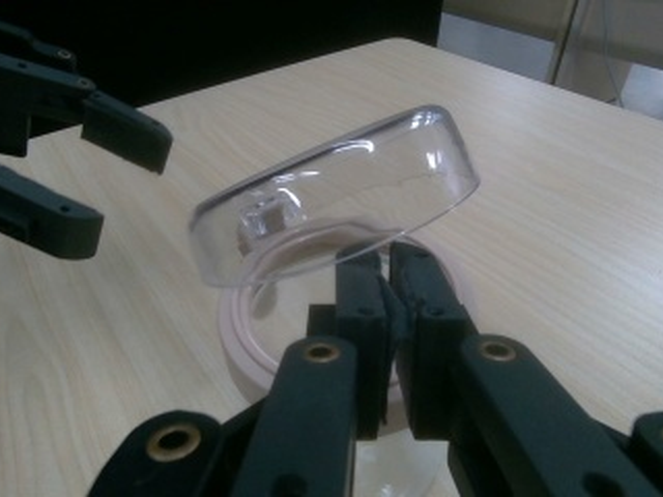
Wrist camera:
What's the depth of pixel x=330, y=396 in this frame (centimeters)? 6.0 centimeters
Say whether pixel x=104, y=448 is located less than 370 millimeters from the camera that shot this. yes
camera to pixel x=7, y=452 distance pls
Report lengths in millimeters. 202 millimeters
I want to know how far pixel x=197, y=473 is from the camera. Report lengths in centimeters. 5.2 centimeters
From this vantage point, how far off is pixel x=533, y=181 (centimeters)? 34.6 centimeters
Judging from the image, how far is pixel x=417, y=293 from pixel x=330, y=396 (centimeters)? 3.0 centimeters
